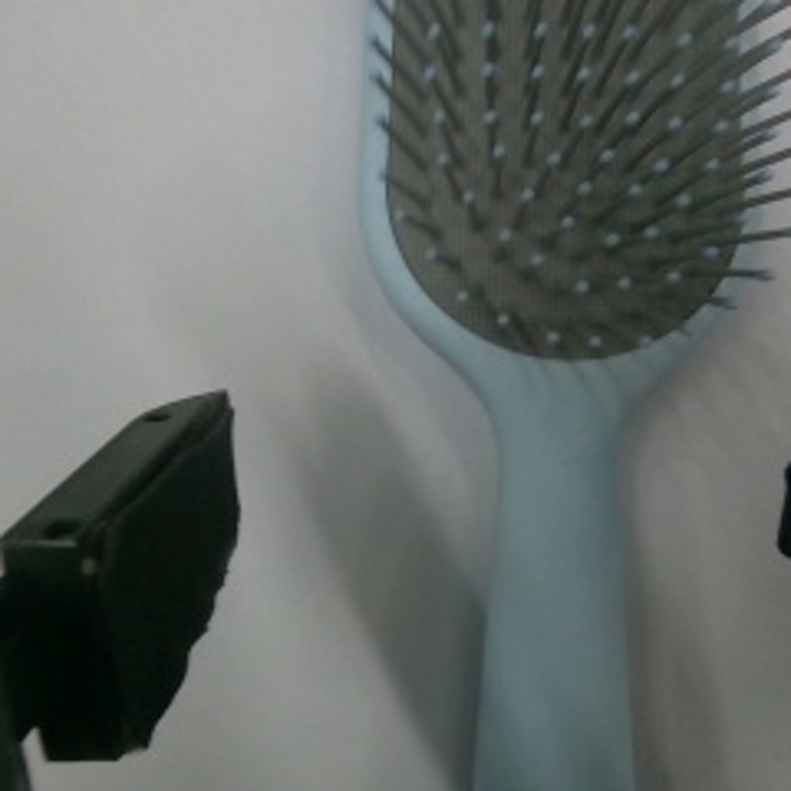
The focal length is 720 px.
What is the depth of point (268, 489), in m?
0.14
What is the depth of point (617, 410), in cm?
12.4
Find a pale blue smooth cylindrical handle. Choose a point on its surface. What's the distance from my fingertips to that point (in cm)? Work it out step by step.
Where the fingertips would meet: at (493, 436), depth ≈ 11.2 cm
Pale blue smooth cylindrical handle: at (558, 687), depth ≈ 12.4 cm
Ahead = object depth - fingertip depth = 12.4 - 11.2 = 1.2 cm
Right of the fingertips ≈ 1.2 cm
Down from the fingertips ≈ 4.4 cm
Total distance = √(ahead² + right² + down²) = √(1.2² + 1.2² + 4.4²) = 4.7 cm
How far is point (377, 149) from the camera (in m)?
0.12
